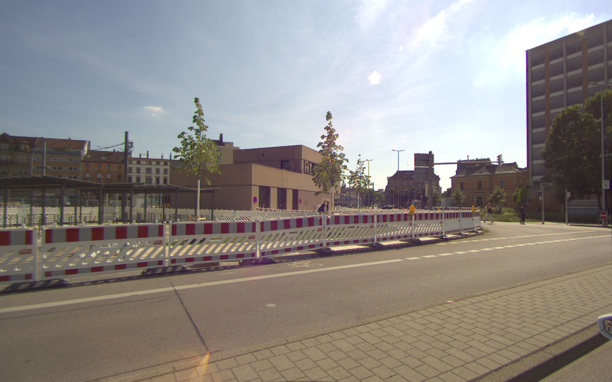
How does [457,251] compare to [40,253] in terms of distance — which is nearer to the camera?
[457,251]

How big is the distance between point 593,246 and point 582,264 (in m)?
5.18

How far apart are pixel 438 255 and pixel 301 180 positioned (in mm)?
25736

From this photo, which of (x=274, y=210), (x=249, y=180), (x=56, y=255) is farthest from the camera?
(x=249, y=180)

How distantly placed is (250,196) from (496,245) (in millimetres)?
18202

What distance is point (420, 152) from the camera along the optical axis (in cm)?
2857

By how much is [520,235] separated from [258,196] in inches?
745

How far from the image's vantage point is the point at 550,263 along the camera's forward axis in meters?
7.22

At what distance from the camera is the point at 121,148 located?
84.2ft

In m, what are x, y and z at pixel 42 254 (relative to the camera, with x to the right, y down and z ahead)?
(-8.43, 1.88, 9.96)

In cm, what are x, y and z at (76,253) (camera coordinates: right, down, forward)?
(-649, 162, 878)

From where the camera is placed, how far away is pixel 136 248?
9853mm

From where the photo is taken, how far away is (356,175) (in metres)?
28.6

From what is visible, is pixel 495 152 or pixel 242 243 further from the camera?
pixel 495 152

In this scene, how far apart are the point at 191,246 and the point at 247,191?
594 inches

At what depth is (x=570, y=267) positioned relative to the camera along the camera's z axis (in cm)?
611

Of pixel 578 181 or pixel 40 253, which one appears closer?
pixel 40 253

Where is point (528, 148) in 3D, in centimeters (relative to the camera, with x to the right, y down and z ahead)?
(5280, -1032, 7512)

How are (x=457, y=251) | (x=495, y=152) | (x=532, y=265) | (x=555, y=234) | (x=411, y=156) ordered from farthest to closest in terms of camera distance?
(x=495, y=152)
(x=411, y=156)
(x=555, y=234)
(x=457, y=251)
(x=532, y=265)

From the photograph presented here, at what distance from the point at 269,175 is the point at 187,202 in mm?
7617

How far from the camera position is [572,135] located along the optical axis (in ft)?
151

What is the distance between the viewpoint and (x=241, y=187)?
2546 cm

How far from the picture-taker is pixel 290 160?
33.9 meters
